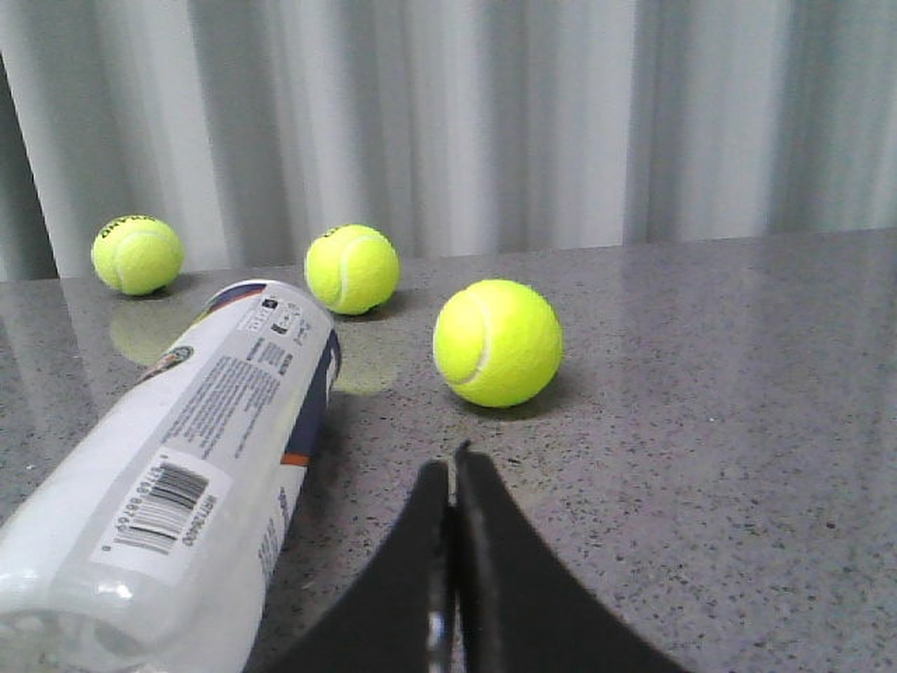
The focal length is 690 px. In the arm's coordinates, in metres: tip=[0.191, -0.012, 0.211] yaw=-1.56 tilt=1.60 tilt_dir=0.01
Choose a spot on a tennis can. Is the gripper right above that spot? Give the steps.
Tennis can: pixel (184, 464)
Going straight down, the gripper lands: below the picture
Error right in the picture ≈ -0.080 m
Error up in the picture ≈ 0.075 m
Picture right, in the arm's axes = (cos(yaw), sin(yaw)) = (cos(-1.56), sin(-1.56)) = (0.011, -1.000)
Picture up, in the arm's axes = (-sin(yaw), cos(yaw)) = (1.000, 0.011)
Move = error right · picture right + error up · picture up = -0.080 · (0.011, -1.000) + 0.075 · (1.000, 0.011) = (0.074, 0.081) m
New position = tip + move = (0.191, -0.012) + (0.074, 0.081) = (0.265, 0.069) m
Distance to move = √(0.074² + 0.081²) = 0.110 m
Lined up (within 0.02 m)? 0.110 ≥ 0.02, so no
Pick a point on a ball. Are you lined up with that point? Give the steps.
Ball: pixel (498, 344)
Going straight down, the gripper lands: below the picture
Error right in the picture ≈ 0.018 m
Error up in the picture ≈ 0.212 m
Picture right, in the arm's axes = (cos(yaw), sin(yaw)) = (cos(-1.56), sin(-1.56)) = (0.011, -1.000)
Picture up, in the arm's axes = (-sin(yaw), cos(yaw)) = (1.000, 0.011)
Move = error right · picture right + error up · picture up = 0.018 · (0.011, -1.000) + 0.212 · (1.000, 0.011) = (0.212, -0.016) m
New position = tip + move = (0.191, -0.012) + (0.212, -0.016) = (0.403, -0.028) m
Distance to move = √(0.212² + (-0.016)²) = 0.213 m
Lined up (within 0.02 m)? 0.213 ≥ 0.02, so no
